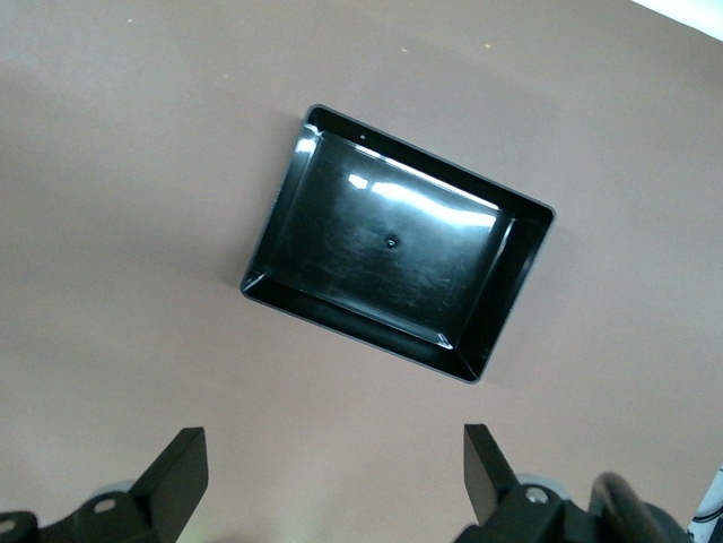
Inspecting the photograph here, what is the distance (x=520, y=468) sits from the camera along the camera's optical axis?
68.1cm

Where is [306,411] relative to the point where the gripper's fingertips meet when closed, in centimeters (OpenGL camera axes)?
(-7.6, -14.7, -49.1)

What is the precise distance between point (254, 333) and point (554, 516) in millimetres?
575

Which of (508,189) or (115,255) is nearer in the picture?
(508,189)

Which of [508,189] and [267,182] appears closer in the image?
[508,189]

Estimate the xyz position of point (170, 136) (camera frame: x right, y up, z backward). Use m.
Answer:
(-0.263, 0.185, -0.588)

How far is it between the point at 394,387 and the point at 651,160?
492 millimetres

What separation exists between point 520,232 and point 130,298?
55.5cm

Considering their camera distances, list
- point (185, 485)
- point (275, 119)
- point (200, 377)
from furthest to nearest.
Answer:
point (200, 377)
point (275, 119)
point (185, 485)

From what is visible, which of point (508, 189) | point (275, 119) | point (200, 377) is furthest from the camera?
point (200, 377)

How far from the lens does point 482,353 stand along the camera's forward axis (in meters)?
0.569

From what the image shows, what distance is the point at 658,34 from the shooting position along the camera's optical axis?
58.8 centimetres

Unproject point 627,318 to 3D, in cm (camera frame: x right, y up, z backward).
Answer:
(39.4, -6.8, -65.0)

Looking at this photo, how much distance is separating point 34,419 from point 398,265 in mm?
583

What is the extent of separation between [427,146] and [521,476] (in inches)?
20.72

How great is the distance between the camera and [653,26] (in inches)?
23.07

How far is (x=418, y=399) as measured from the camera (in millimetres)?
660

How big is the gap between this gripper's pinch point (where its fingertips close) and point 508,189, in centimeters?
43.5

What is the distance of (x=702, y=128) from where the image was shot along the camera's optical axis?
2.001ft

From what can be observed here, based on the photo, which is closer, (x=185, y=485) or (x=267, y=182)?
(x=185, y=485)

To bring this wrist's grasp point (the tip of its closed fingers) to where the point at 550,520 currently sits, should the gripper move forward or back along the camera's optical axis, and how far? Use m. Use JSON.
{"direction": "back", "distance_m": 0.068}

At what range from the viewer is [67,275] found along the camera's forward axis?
2.006 feet

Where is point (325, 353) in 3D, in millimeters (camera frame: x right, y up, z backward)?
(-57, -118, -644)

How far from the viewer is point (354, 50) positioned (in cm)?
58.1

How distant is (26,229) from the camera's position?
1.965 ft

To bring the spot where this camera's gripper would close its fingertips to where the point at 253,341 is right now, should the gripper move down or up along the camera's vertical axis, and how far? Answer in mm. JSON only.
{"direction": "down", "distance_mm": 39}

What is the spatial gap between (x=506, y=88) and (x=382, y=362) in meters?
0.423
